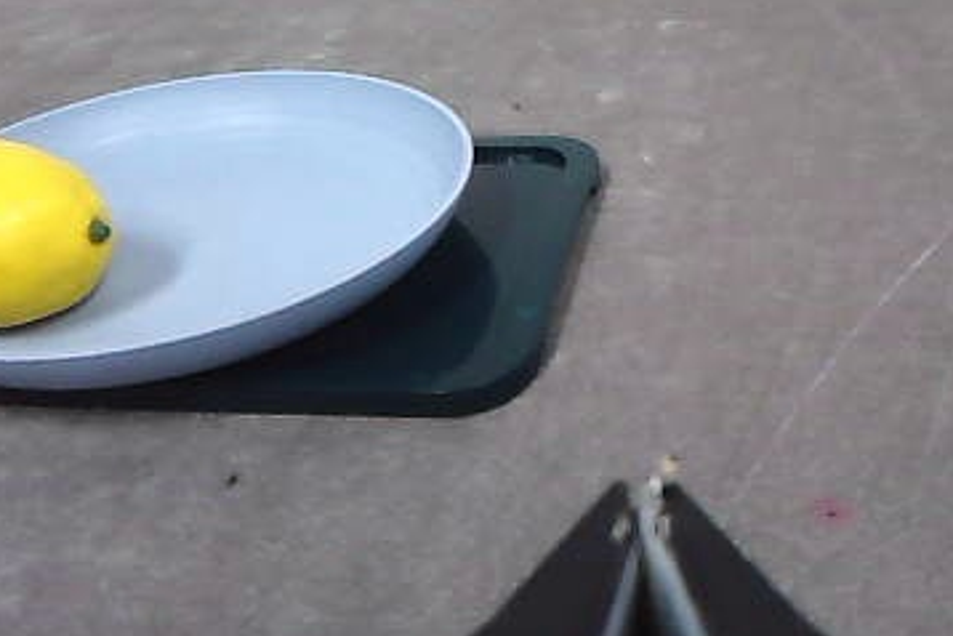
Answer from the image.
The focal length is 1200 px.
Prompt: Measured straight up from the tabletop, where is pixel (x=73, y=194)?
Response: 0.050 meters

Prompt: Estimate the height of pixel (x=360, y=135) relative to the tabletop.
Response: 0.020 meters

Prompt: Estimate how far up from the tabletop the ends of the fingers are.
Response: 0.121 meters

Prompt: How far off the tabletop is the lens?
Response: 0.215 meters

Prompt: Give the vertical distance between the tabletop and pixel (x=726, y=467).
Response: 0.000 meters

